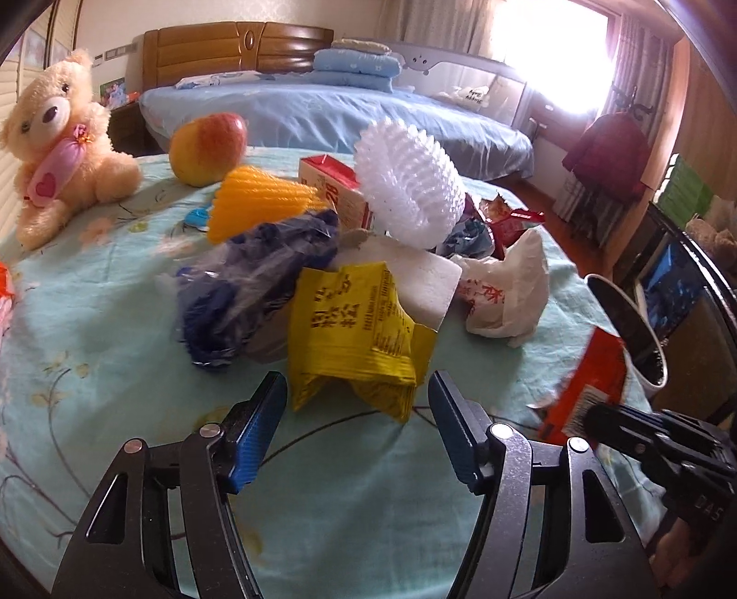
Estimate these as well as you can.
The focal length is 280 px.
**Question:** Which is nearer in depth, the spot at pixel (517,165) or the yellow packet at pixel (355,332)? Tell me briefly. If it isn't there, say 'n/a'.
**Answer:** Closer: the yellow packet at pixel (355,332)

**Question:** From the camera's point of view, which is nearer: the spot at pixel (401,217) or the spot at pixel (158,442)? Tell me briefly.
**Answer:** Looks like the spot at pixel (158,442).

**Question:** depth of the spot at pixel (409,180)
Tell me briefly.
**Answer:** Roughly 5.7 inches from the viewpoint.

